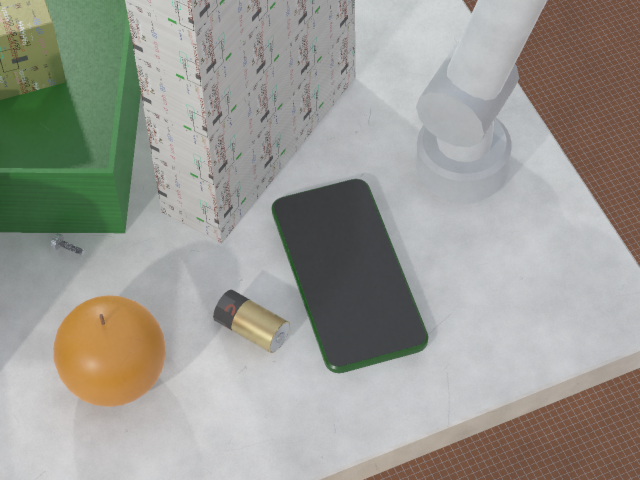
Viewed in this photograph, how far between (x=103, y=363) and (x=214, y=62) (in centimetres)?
21.6

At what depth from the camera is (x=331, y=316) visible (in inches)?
48.53

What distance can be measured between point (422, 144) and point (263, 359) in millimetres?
208

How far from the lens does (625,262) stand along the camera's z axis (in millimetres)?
1263

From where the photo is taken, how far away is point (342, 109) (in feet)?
4.45

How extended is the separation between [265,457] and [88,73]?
380mm

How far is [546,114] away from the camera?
232.4 centimetres

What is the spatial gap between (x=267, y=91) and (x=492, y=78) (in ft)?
0.54

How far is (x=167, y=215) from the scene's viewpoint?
1.30 meters

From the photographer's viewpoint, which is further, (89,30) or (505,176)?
(89,30)

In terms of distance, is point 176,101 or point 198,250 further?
point 198,250

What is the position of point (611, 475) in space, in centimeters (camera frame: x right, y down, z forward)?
(34.3, 27.7, 200.6)

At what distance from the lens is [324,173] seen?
4.325 ft

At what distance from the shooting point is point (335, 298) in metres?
1.24

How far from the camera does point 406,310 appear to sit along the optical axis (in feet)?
4.05

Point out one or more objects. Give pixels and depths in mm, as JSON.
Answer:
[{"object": "phone", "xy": [349, 276], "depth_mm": 1252}]

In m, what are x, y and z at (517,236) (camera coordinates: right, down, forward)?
(0.148, -0.003, 1.279)

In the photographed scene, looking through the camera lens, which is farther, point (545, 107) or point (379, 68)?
point (545, 107)
